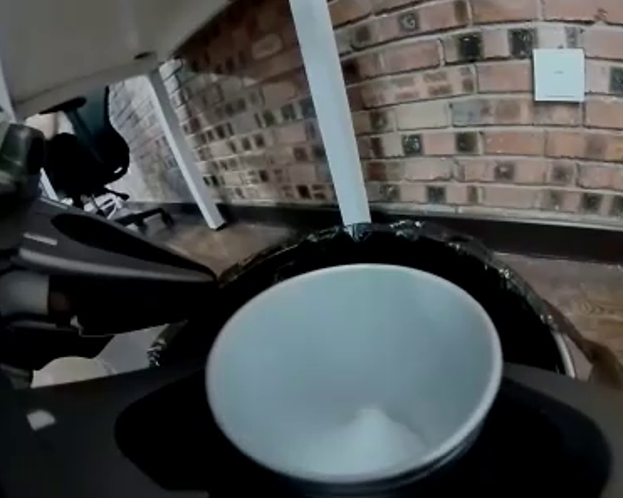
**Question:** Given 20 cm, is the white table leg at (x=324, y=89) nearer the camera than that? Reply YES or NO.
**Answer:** NO

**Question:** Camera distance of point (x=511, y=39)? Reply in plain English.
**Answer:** It's 24.6 cm away.

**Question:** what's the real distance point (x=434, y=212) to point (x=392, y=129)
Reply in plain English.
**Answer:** Roughly 20.7 cm.

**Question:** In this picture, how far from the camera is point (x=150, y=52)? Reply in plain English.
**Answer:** It's 64.3 cm away.

